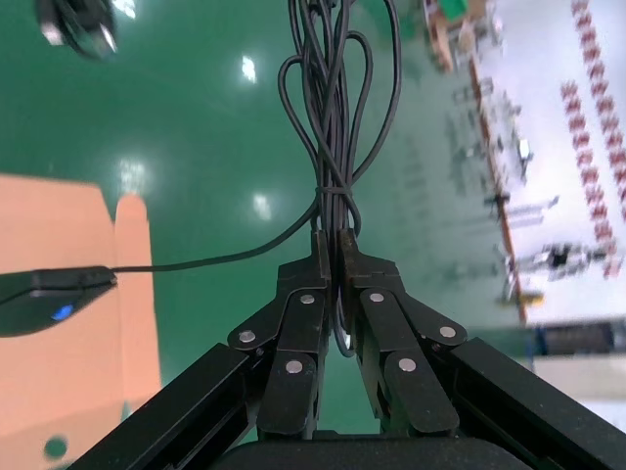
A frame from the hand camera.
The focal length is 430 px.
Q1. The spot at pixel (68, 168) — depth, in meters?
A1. 0.59 m from the camera.

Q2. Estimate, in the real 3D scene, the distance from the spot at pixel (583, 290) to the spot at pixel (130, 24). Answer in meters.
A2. roughly 5.22 m

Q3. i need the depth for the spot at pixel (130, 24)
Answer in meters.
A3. 0.73 m from the camera.

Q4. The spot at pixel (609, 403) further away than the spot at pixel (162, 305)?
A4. yep

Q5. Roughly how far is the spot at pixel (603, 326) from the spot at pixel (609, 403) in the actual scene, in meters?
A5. It's about 0.83 m.

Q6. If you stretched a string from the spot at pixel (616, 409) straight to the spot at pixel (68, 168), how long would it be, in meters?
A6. About 5.65 m, straight-line.

